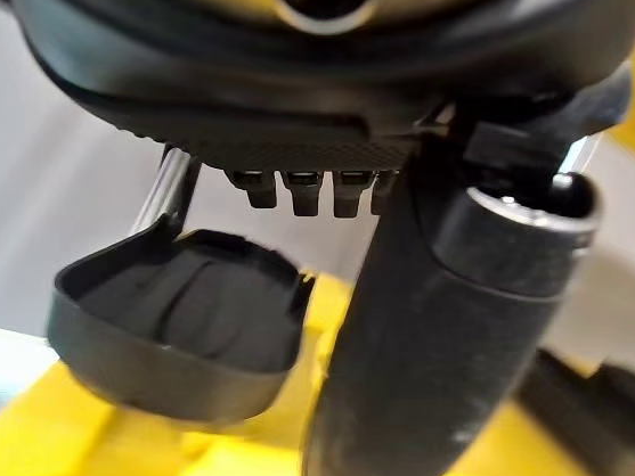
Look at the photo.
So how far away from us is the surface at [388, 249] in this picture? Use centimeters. 6.5
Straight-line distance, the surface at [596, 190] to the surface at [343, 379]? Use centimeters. 6.0
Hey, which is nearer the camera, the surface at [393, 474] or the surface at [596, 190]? surface at [596, 190]
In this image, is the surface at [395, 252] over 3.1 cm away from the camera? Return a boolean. True
